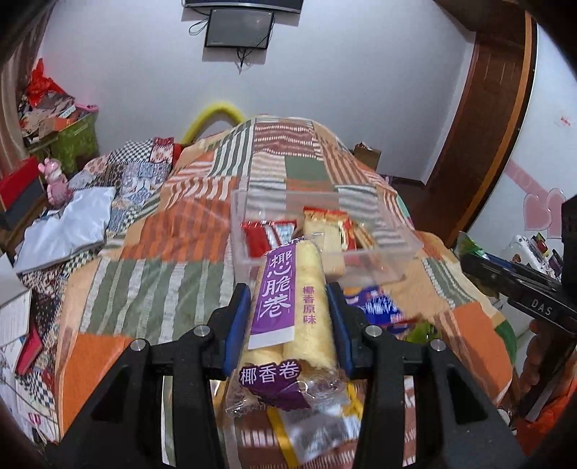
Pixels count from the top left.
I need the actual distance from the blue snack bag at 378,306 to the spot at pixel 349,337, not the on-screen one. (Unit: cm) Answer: 15.4 centimetres
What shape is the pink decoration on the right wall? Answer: Heart-shaped
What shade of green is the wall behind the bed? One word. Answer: Grey, not green
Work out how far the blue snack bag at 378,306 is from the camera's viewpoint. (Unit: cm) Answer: 20.6 centimetres
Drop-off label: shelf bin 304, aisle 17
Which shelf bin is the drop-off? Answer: Bin 304
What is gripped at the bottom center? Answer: A loaf of sliced bread
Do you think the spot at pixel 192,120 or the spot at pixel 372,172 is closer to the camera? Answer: the spot at pixel 372,172
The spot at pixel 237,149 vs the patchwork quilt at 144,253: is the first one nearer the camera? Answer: nope
